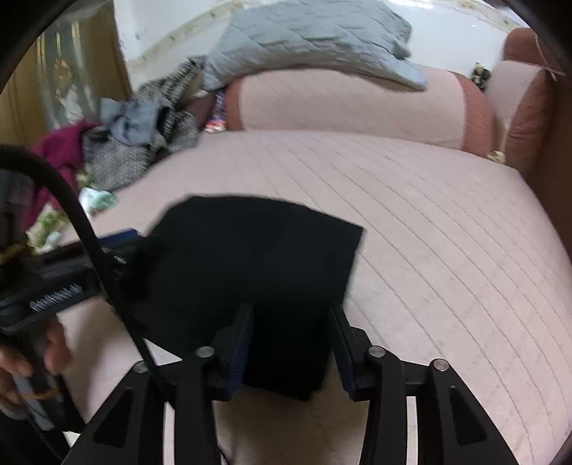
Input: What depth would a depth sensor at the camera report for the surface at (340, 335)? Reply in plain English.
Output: The distance from the camera to the surface at (340, 335) is 9.0cm.
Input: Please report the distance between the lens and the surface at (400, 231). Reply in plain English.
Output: The surface at (400, 231) is at a depth of 21.8cm.
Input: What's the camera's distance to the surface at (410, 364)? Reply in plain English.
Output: The depth of the surface at (410, 364) is 7.2cm.
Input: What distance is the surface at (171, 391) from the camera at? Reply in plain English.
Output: In camera coordinates, the surface at (171, 391) has a depth of 6.1cm.
